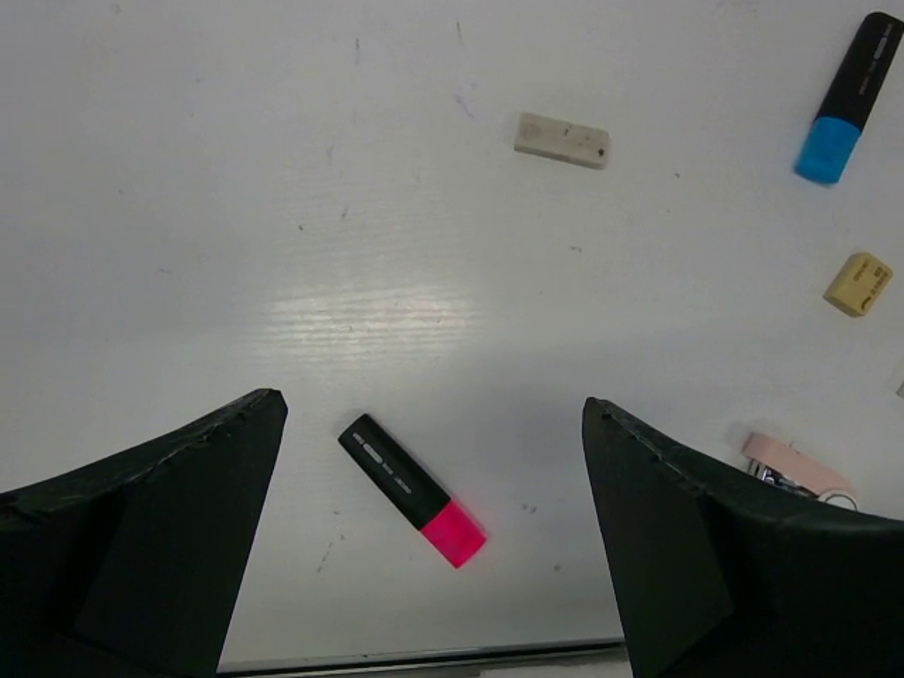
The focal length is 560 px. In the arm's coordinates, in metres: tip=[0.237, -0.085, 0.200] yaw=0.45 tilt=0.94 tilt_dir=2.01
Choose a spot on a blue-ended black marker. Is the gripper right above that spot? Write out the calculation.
Blue-ended black marker: pixel (842, 116)
Going straight down, the gripper lands at: (439, 388)
Error right in the picture ≈ 0.235 m
Error up in the picture ≈ 0.162 m
Picture right, in the arm's axes = (cos(yaw), sin(yaw)) = (cos(0.45), sin(0.45)) = (0.900, 0.435)
Picture up, in the arm's axes = (-sin(yaw), cos(yaw)) = (-0.435, 0.900)
Move = error right · picture right + error up · picture up = 0.235 · (0.900, 0.435) + 0.162 · (-0.435, 0.900) = (0.141, 0.248) m
Target = tip + move = (0.237, -0.085) + (0.141, 0.248) = (0.378, 0.163) m
Length of the move = √(0.141² + 0.248²) = 0.285 m
Lined up (within 0.02 m)? 0.285 ≥ 0.02, so no
